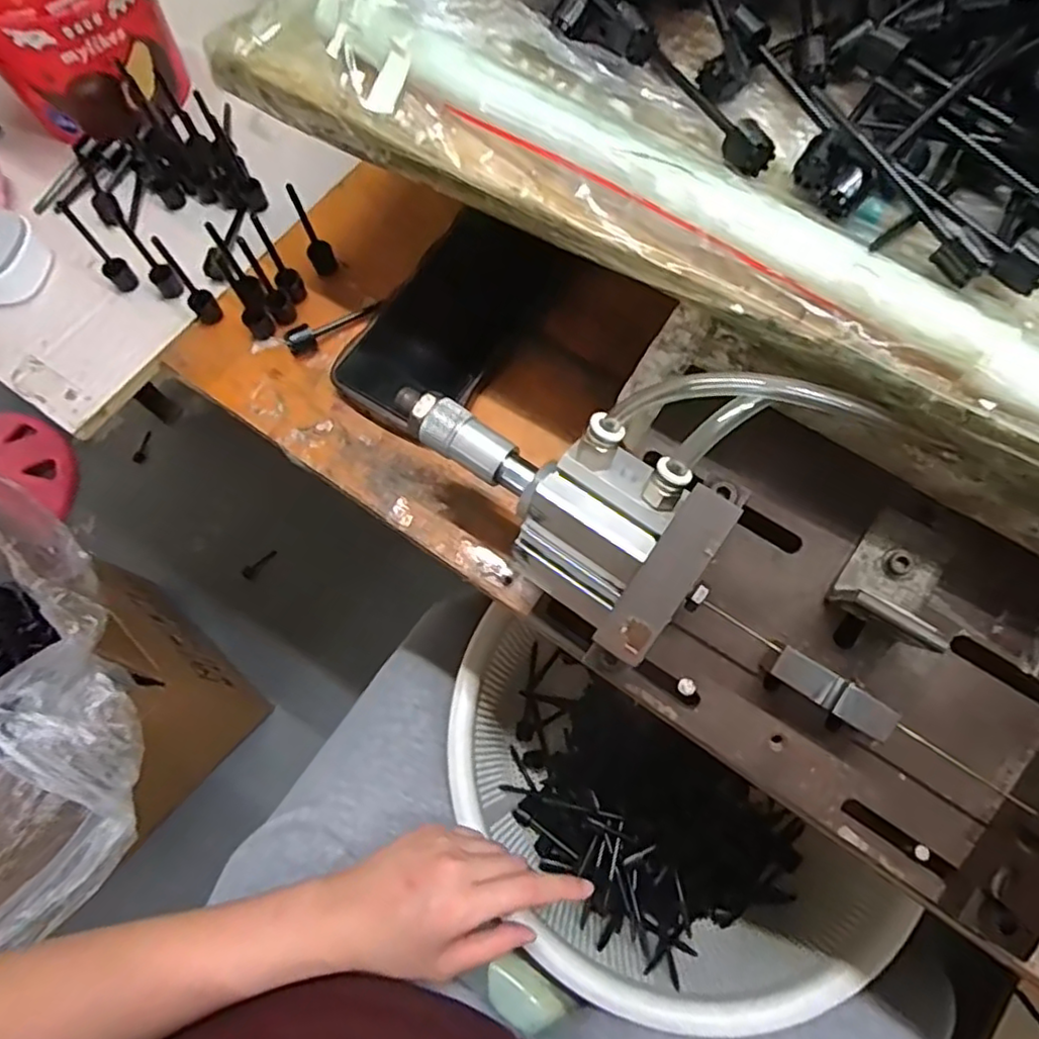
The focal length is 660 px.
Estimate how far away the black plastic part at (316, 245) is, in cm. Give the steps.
Edge pixels: (285, 184), (336, 273)
Actual span ≈ 6.0 cm
Span in the image = √((336 - 285)² + (273 - 184)²) = 103 px
Distance from the camera = focal length · actual span / span in the image = 660 · 6.0 / 103 = 38.4 cm
